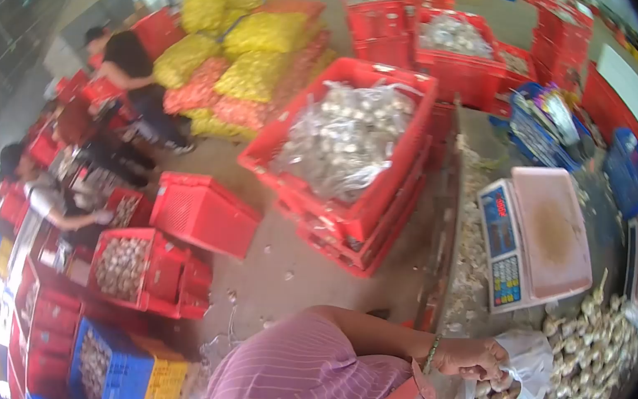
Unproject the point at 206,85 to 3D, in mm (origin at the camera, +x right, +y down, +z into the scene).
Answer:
(-837, -870, 1654)

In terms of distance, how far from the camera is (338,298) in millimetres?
1300

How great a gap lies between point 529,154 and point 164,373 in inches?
76.01

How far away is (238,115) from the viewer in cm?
171.7

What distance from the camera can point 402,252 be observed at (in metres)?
1.404

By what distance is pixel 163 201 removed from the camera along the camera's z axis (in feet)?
4.214

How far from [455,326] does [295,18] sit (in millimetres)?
2052

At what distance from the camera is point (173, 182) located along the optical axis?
4.224 ft

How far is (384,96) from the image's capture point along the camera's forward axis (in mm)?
818

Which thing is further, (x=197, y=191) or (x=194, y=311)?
(x=194, y=311)

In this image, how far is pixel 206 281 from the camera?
5.055ft

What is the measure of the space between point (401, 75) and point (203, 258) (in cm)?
156.2

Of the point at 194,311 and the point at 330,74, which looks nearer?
the point at 330,74

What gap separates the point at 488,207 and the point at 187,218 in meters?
1.266

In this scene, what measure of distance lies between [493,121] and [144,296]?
1.660 meters

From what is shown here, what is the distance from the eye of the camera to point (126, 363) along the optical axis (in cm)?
76.8

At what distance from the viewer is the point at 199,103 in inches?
66.60

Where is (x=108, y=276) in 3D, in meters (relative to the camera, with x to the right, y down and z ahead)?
(-1.275, 0.494, 1.116)

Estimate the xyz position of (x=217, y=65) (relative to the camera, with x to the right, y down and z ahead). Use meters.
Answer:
(-0.758, -1.042, 1.660)

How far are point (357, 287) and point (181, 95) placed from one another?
6.094 feet

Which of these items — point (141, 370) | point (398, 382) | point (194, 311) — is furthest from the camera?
point (194, 311)

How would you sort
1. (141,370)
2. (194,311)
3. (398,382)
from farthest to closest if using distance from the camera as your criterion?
(194,311) > (141,370) > (398,382)
